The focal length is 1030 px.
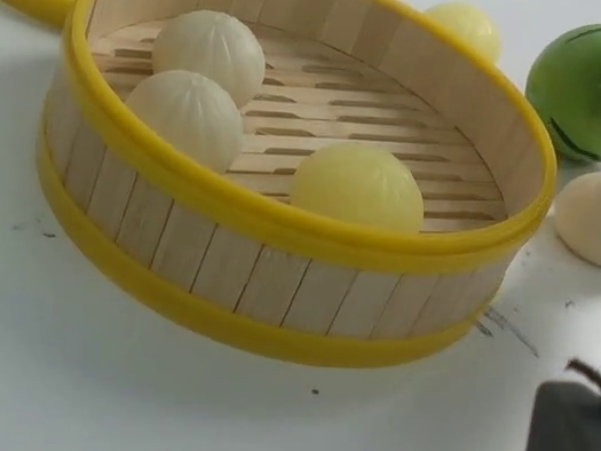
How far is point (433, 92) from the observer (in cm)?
53.8

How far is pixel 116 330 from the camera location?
38.2 cm

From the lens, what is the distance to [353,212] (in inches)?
15.63

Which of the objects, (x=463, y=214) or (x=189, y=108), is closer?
(x=189, y=108)

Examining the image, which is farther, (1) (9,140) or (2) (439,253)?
(1) (9,140)

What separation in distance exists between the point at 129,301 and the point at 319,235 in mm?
84

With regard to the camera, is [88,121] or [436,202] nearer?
[88,121]

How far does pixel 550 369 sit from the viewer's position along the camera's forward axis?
458mm

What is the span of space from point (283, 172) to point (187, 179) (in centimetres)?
9.4

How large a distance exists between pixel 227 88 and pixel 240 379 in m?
0.135

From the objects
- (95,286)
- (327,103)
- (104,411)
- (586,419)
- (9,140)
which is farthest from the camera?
(327,103)

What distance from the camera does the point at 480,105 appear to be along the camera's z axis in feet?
1.695

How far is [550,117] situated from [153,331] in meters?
0.284

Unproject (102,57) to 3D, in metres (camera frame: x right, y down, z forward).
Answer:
(-0.091, -0.078, 0.470)

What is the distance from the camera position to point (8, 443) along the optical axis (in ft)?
1.075

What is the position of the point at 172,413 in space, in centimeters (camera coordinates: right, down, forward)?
(-4.5, 6.6, 36.2)

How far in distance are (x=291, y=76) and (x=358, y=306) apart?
6.69 inches

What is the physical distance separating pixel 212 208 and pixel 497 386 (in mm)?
150

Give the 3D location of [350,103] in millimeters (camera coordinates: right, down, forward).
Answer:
(25, -61, 519)

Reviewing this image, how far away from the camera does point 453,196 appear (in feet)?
1.589

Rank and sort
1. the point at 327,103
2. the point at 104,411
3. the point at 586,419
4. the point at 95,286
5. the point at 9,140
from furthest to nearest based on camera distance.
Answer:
the point at 327,103
the point at 9,140
the point at 95,286
the point at 104,411
the point at 586,419

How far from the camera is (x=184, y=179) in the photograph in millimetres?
364

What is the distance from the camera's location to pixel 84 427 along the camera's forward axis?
0.343 m
